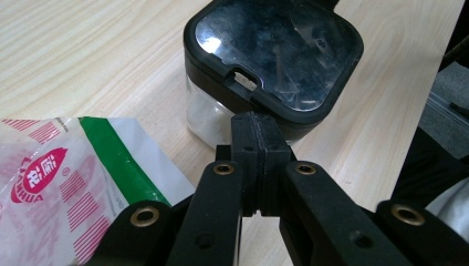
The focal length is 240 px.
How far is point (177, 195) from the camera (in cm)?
8.9
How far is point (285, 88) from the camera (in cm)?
10.1
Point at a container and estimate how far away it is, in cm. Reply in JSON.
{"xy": [274, 51], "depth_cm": 10.8}
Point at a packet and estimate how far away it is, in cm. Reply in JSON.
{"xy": [85, 165], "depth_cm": 10.4}
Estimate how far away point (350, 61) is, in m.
0.114
